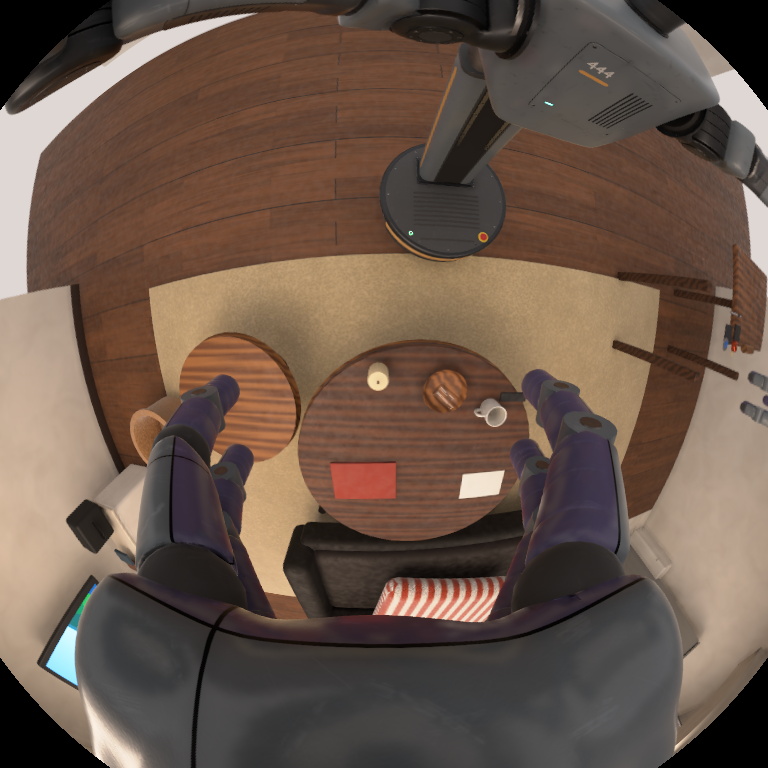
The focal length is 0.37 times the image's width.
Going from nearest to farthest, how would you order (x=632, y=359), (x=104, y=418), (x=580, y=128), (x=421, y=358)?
(x=580, y=128) < (x=421, y=358) < (x=632, y=359) < (x=104, y=418)

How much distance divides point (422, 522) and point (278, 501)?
3.721 feet

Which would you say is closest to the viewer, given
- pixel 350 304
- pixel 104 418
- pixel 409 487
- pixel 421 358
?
pixel 421 358

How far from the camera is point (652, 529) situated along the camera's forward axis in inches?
83.42

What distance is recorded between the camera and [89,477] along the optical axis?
1.424 m

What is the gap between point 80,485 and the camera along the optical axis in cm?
129.9

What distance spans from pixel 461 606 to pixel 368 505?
937mm

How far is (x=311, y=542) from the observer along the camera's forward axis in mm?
1513

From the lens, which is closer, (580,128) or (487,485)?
(580,128)

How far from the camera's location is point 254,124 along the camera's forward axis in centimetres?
106.2

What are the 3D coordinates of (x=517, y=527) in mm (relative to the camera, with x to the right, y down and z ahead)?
(859, 923, 1529)

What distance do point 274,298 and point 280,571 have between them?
2.491m

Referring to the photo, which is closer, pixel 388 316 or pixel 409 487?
pixel 409 487

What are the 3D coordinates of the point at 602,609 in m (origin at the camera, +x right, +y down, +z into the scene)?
(0.028, 0.029, 0.020)

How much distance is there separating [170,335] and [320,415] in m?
1.255

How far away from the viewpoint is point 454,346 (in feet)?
3.690

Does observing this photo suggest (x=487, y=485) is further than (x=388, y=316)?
No

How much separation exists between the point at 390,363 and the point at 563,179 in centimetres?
160.5

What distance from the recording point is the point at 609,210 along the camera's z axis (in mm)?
1220

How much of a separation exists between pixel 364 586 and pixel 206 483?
2018 mm

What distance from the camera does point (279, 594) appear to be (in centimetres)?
246.1

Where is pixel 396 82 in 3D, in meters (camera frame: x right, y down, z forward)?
(0.073, -1.772, 0.990)

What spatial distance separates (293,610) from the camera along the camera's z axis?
260.6 cm
